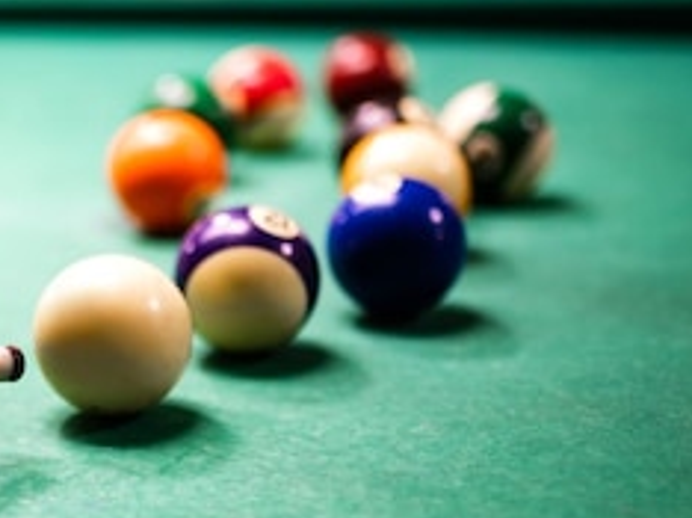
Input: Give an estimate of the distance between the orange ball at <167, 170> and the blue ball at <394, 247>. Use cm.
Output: 17.9 cm
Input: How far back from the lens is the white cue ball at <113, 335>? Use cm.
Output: 81.6 cm
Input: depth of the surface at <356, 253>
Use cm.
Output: 93.0 cm
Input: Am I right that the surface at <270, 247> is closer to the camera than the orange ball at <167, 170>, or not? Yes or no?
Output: yes
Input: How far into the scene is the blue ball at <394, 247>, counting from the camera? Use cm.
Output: 92.3 cm
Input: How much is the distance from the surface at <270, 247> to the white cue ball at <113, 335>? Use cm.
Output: 10.1 cm
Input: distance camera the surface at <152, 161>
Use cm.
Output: 107.7 cm
